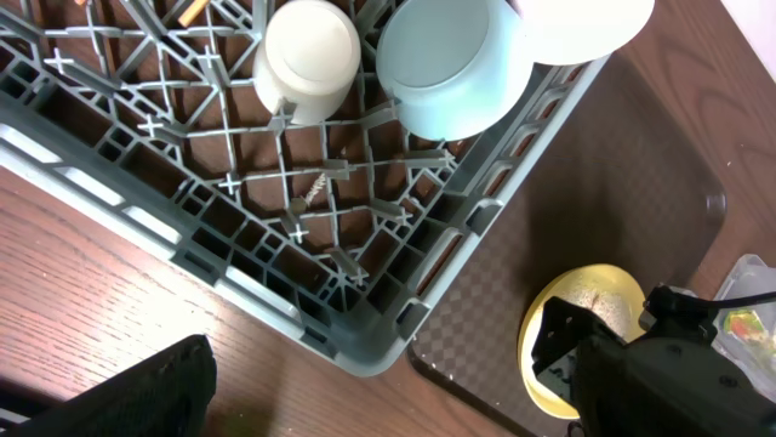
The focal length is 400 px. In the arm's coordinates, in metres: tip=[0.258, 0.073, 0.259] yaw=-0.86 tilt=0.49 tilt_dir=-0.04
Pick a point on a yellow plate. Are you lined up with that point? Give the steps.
Yellow plate: at (604, 278)
Where the gripper would land: (288, 230)
Offset right in the picture ≈ 0.356 m
Offset up in the picture ≈ -0.070 m
Picture right, in the arm's axes = (cos(yaw), sin(yaw)) = (cos(-0.86), sin(-0.86)) = (0.652, -0.758)
Picture up, in the arm's axes = (-sin(yaw), cos(yaw)) = (0.758, 0.652)
Move = offset right × picture right + offset up × picture up = 0.356 × (0.652, -0.758) + (-0.070) × (0.758, 0.652) = (0.179, -0.315) m
Target = tip + move = (0.258, 0.073) + (0.179, -0.315) = (0.437, -0.242) m
Length of the move = √(0.179² + (-0.315)²) = 0.362 m
Lined up (within 0.02 m)? 0.362 ≥ 0.02, so no
